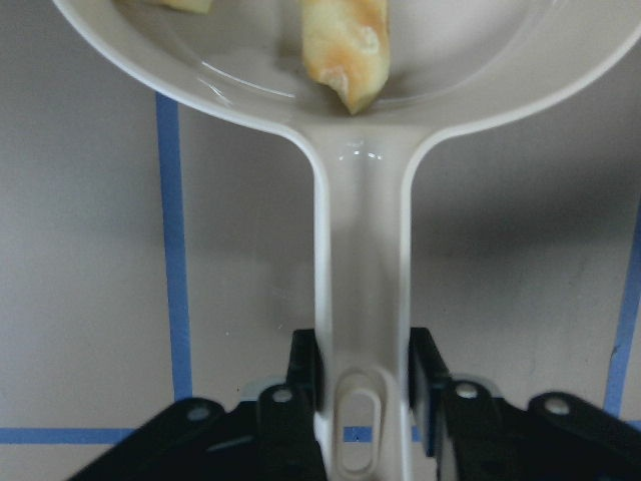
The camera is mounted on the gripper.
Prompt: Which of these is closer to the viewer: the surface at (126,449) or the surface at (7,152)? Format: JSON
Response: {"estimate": "surface at (126,449)"}

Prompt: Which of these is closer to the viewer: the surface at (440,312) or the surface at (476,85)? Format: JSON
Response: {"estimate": "surface at (476,85)"}

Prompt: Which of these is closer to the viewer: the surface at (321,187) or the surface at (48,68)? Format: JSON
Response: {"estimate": "surface at (321,187)"}

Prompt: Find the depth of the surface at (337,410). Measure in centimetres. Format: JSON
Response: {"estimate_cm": 15.1}

